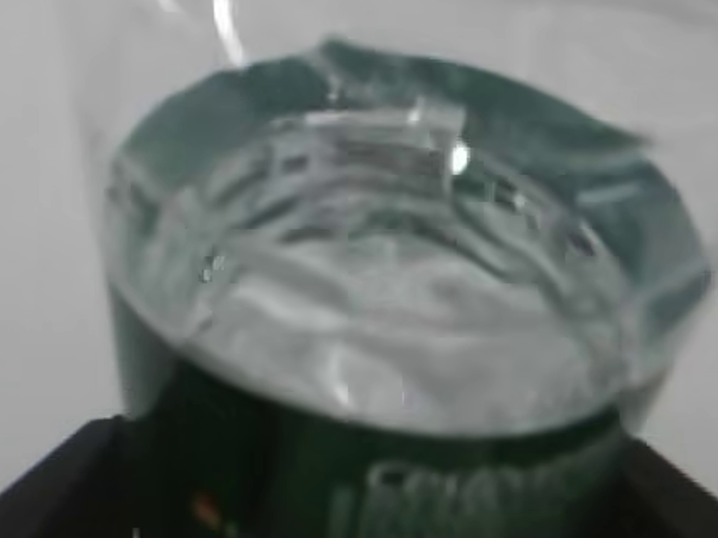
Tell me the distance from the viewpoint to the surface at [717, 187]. 23.7cm
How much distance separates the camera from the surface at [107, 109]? 23.5cm
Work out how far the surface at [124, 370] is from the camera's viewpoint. 16.3cm
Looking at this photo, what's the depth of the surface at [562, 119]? 25.8cm
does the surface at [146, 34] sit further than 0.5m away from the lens no
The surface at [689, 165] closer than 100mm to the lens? no
